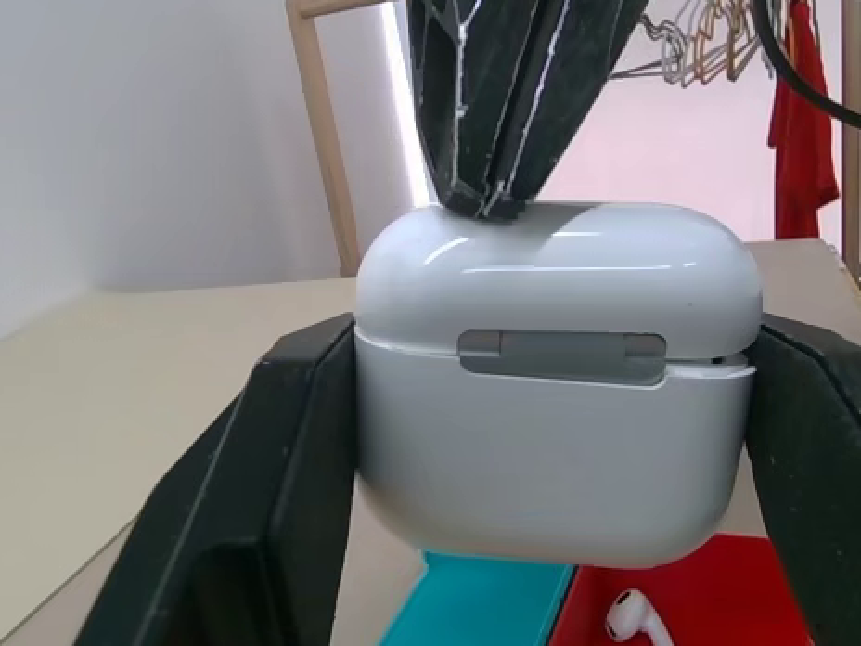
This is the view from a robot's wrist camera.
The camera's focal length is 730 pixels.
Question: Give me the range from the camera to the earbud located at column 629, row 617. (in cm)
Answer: It's 25.6 centimetres away.

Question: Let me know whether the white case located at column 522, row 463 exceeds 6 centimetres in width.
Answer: No

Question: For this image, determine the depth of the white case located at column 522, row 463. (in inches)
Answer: Approximately 3.4 inches.

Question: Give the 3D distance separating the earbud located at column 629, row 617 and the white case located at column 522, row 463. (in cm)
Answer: About 19.9 centimetres apart.

